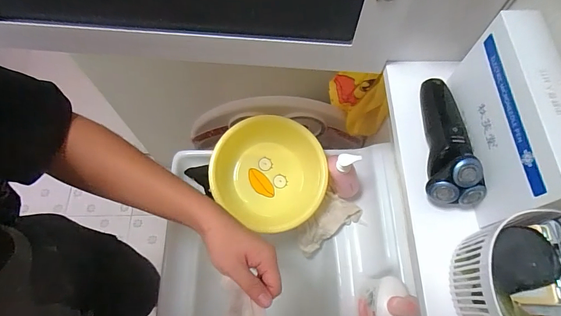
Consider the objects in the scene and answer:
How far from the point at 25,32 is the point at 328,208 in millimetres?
577

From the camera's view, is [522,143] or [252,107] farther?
[252,107]

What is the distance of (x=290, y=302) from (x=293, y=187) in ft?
0.883

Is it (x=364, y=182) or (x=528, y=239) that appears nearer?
(x=528, y=239)

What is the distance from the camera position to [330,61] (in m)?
0.442

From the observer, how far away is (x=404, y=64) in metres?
0.444

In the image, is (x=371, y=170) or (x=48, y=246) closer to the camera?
(x=48, y=246)

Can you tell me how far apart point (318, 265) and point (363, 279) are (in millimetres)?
115

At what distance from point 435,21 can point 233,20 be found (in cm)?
23.8

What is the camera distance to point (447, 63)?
0.444 m

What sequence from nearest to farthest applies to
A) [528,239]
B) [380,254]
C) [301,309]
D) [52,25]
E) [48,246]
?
[528,239] → [52,25] → [48,246] → [380,254] → [301,309]

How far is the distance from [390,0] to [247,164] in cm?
45.5

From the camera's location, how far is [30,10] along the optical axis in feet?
1.325

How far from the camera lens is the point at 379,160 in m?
0.719

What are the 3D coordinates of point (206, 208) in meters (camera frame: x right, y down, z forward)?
(-0.094, 0.065, 0.428)

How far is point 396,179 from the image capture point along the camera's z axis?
70.0 cm

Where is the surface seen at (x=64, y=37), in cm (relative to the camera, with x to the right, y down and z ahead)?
(-27.8, -15.5, 43.3)

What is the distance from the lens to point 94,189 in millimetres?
429

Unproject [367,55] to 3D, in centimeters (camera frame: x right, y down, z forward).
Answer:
(11.3, -13.2, 43.3)

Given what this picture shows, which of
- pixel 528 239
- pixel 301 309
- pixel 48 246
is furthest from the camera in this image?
pixel 301 309

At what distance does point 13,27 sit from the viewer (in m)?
0.422

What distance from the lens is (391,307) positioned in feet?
1.749

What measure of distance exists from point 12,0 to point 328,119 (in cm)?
60.3
